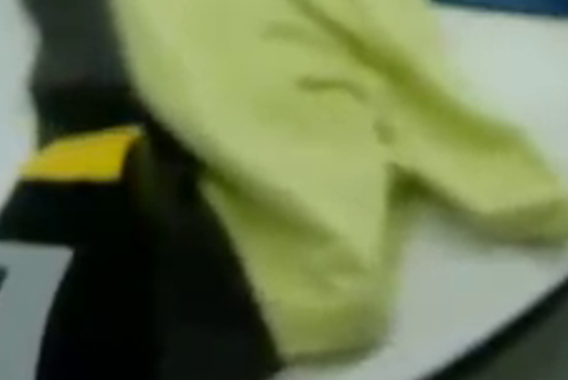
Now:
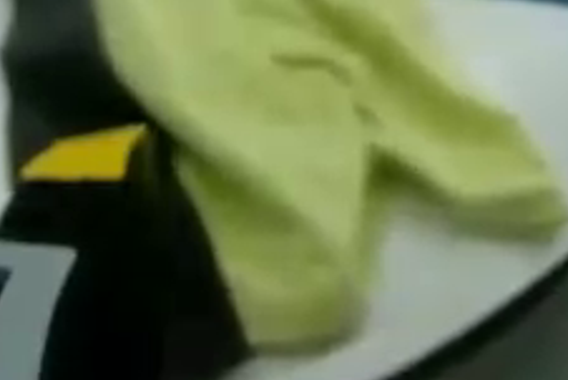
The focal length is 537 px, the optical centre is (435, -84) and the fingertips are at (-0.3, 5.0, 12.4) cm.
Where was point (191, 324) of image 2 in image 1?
[225, 337]
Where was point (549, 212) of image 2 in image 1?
[562, 222]
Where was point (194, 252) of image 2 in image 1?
[222, 267]
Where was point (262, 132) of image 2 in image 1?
[286, 152]
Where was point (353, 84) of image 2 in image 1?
[372, 104]
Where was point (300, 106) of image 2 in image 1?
[322, 127]
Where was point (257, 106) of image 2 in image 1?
[281, 128]
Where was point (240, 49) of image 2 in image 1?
[261, 73]
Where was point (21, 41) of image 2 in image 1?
[46, 71]
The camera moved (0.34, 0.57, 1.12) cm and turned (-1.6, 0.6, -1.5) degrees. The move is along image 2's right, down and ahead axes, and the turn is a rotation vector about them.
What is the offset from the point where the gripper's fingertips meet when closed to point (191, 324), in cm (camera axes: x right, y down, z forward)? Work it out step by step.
Same point in image 1: (225, 337)
Lens distortion: too large to triangulate
Depth ~ 15.3 cm
Right of the camera ~ -9.9 cm
Down from the camera ~ 16.5 cm
From the fingertips = (right, down, depth) - fingertips = (-9.9, 16.5, 15.3) - (-0.3, 5.0, 12.4) = (-9.6, 11.5, 2.9) cm
Between the fingers? no
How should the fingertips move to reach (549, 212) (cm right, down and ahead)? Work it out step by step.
Same point in image 1: (562, 222)
Lens distortion: too large to triangulate
Depth ~ 26.8 cm
Right of the camera ~ 6.5 cm
Down from the camera ~ 16.9 cm
From the fingertips = (right, down, depth) - fingertips = (6.5, 16.9, 26.8) - (-0.3, 5.0, 12.4) = (6.8, 11.9, 14.4) cm
Between the fingers? no
